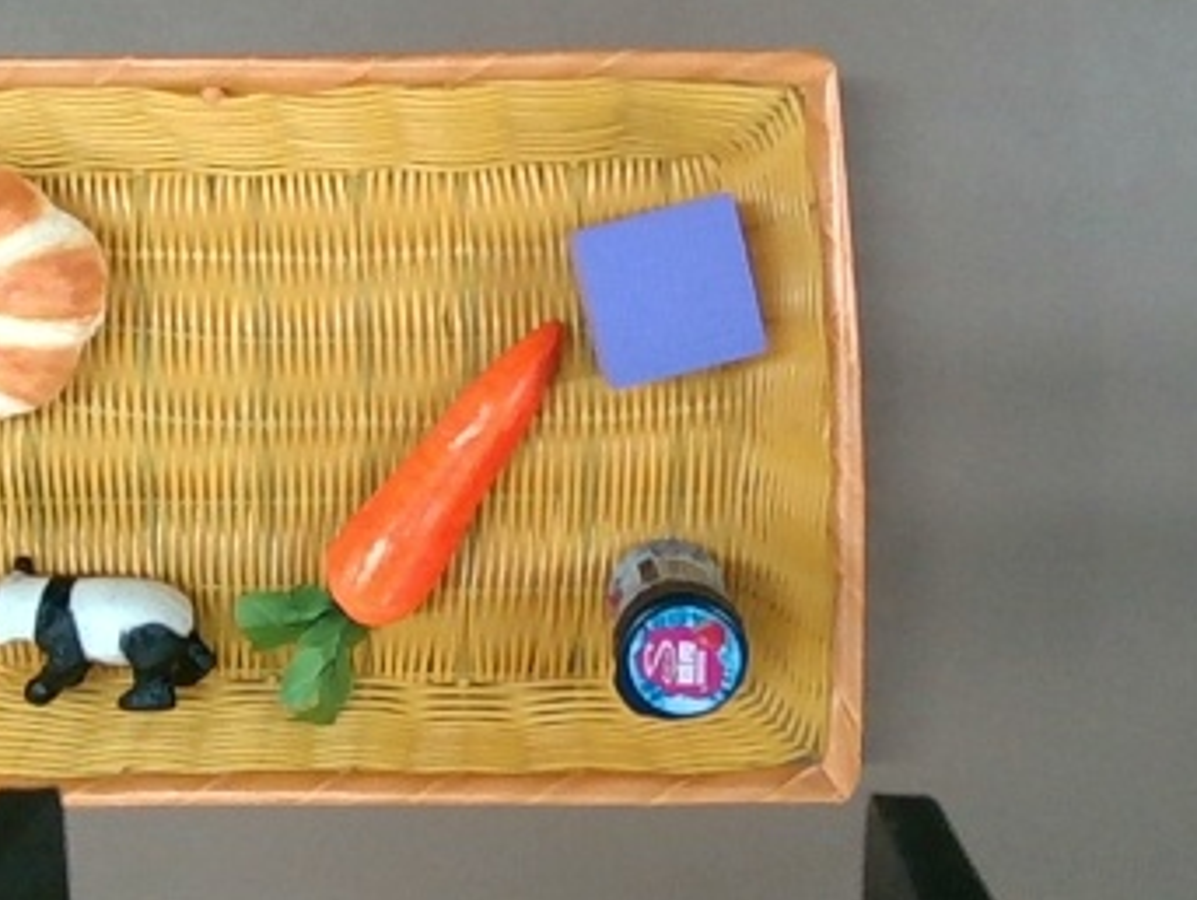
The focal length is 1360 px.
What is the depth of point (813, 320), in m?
0.513
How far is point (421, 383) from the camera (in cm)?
56.3
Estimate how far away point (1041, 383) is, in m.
0.569
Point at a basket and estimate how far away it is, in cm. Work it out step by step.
Location: (334, 232)
Opposite edges: (314, 61), (322, 799)
Apparent size = √((322 − 314)² + (799 − 61)²) = 738 px
Actual size ≈ 27.6 cm
Distance from the camera = focal length × actual size / apparent size = 1360 × 27.6 / 738 = 50.9 cm
